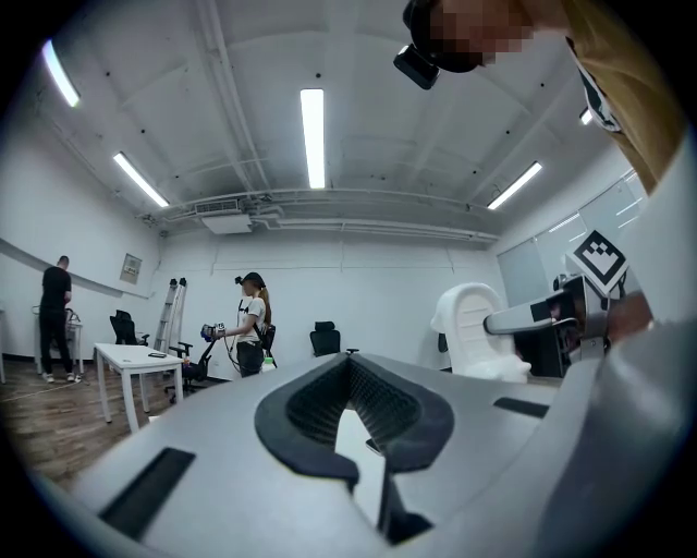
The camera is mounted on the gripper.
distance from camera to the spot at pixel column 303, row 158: 234 cm.
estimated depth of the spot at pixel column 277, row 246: 311 cm.
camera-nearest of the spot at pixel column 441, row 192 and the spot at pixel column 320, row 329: The spot at pixel column 320, row 329.
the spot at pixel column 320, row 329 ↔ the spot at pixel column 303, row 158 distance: 286 cm.
